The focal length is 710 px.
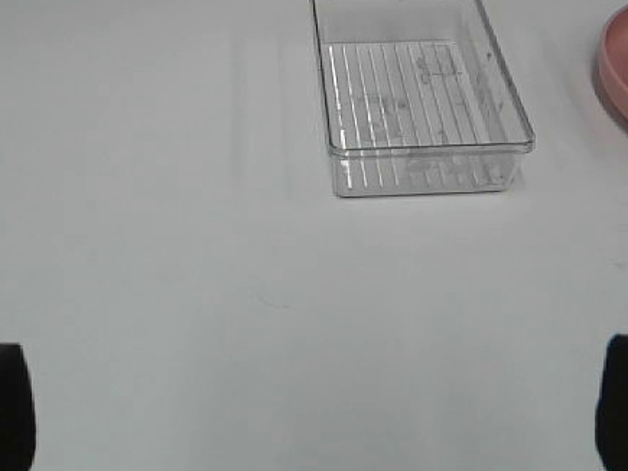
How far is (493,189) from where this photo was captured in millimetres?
486

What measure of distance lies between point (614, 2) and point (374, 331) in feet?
1.366

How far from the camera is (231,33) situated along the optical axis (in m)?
0.594

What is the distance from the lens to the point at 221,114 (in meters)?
0.531

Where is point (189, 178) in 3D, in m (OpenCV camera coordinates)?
(-0.085, -0.039, 0.489)

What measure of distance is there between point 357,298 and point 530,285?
0.107 meters

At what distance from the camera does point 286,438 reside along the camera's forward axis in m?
0.373

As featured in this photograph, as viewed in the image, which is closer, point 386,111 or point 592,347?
point 592,347

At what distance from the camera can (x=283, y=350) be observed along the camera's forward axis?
40.6cm

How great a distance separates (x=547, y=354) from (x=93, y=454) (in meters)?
0.251

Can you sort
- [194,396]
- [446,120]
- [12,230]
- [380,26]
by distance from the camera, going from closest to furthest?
[194,396] → [12,230] → [446,120] → [380,26]

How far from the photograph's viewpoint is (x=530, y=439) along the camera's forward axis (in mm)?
376

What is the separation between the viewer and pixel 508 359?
0.406 m

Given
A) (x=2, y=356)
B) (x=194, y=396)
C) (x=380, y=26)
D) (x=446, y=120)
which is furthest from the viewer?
(x=380, y=26)

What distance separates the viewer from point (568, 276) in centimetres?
44.4

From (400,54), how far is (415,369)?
28.9 cm

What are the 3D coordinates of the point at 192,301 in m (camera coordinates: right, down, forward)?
(-0.072, 0.039, 0.425)

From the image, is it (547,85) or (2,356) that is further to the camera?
(547,85)

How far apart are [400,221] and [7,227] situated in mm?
252

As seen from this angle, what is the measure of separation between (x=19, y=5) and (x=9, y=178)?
0.211m

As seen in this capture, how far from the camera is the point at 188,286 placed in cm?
43.2

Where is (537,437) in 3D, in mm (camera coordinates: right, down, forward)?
(116, 104, 377)

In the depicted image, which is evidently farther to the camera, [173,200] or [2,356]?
[173,200]
